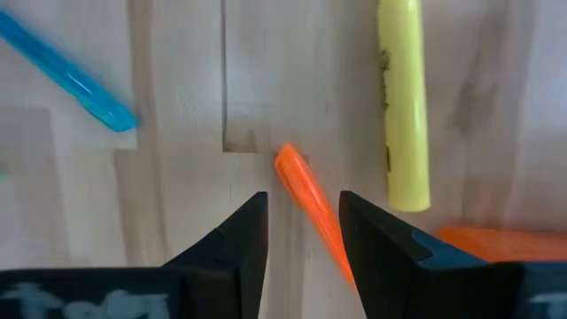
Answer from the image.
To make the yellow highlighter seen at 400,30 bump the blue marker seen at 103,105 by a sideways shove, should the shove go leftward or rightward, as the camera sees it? leftward
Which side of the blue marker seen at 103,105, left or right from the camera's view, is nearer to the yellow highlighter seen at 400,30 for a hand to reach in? right
